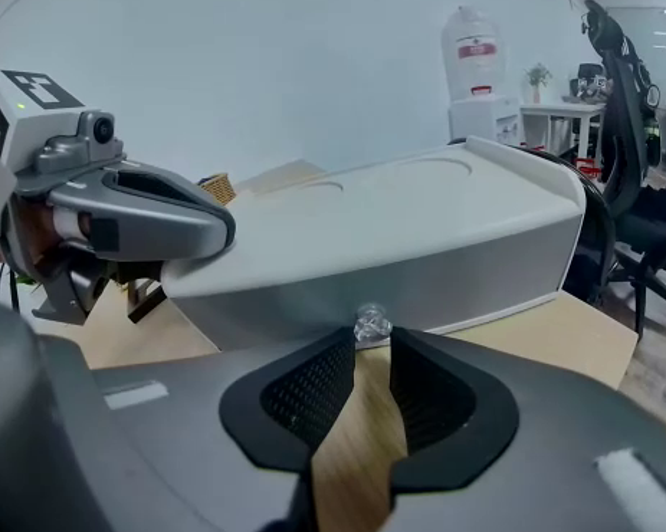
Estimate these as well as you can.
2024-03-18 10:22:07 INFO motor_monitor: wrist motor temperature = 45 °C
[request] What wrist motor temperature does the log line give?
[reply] The log line gives a wrist motor temperature of 45 °C.
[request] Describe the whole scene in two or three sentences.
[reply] A dark gripper with two black, textured jaws points toward a large white and grey object resting on a light wood-coloured surface. Another grey gripper with a camera and a black-and-white marker reaches in from the left. In the background there is a pale wall, a water dispenser, a small white table with a plant and a dark office chair.
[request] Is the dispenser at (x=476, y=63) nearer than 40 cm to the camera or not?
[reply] no
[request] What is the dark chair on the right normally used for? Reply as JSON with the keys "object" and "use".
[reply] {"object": "office chair", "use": "sitting on, usually while working at a desk"}
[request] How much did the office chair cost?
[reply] I can't tell the chair's price from a photo.
